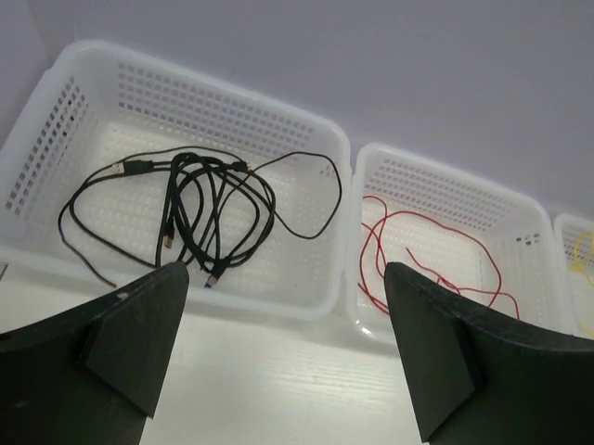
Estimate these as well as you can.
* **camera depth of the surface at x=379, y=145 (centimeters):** 49.6
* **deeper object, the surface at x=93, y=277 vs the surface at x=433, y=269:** surface at x=433, y=269
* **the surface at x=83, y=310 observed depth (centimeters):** 9.4
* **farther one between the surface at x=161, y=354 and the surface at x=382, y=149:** surface at x=382, y=149
